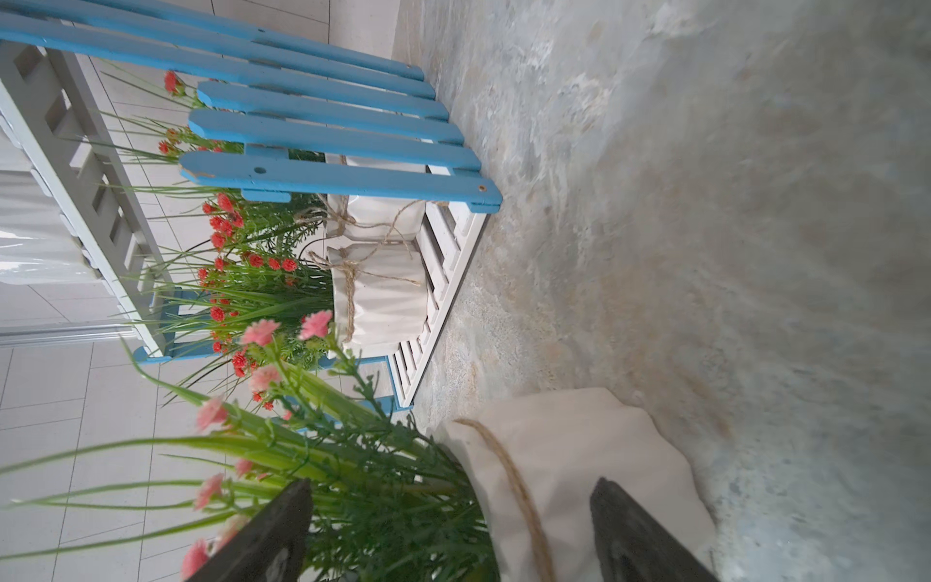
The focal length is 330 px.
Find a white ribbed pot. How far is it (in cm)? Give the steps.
Pixel: (389, 289)
Endpoints: (334, 299), (426, 289)
Span in pixels = √((426 − 334)² + (299 − 289)²) = 93 px
True span ≈ 7.9 cm
Depth = focal length × true span ÷ span in pixels = 330 × 7.9 ÷ 93 = 28.0 cm
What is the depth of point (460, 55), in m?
0.25
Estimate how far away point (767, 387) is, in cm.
9.9
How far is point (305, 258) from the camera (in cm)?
26.4
